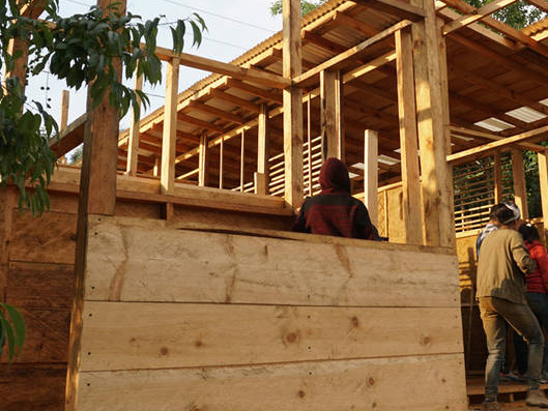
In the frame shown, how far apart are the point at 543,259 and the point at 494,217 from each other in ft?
2.04

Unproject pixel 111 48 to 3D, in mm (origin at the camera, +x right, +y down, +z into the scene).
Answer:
(-706, -691, 3144)

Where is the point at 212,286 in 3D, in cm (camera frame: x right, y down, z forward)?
(-28, 37, 343)

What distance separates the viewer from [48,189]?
5502 millimetres

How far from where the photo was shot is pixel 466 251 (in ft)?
32.4

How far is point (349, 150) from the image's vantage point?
40.7ft

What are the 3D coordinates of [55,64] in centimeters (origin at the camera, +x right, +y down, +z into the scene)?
(-96, -63, 323)

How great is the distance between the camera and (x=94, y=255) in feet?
10.3

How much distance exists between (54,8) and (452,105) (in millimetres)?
7490

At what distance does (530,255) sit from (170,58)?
14.1ft

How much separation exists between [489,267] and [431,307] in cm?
254

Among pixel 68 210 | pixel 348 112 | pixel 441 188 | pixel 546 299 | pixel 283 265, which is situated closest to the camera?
pixel 283 265

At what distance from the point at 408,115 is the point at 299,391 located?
2.26 m

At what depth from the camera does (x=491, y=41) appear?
7.75 metres

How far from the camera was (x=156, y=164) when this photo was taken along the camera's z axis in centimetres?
1492

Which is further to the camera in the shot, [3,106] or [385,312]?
[385,312]

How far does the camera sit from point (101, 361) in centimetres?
309

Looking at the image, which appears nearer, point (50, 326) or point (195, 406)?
point (195, 406)

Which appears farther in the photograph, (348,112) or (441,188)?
(348,112)

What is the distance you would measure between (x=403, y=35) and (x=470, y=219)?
6172mm

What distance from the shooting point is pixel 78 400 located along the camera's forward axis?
3.01m

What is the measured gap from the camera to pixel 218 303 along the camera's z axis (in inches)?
135

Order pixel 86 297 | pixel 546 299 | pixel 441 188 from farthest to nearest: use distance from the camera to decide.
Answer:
pixel 546 299 → pixel 441 188 → pixel 86 297
